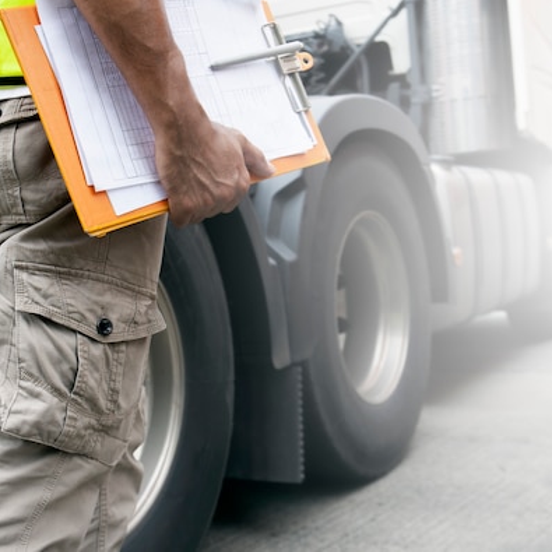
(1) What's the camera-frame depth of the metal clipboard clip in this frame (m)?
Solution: 1.61 m
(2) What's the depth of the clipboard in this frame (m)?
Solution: 1.42 m
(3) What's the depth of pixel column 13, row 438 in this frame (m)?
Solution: 1.45 m
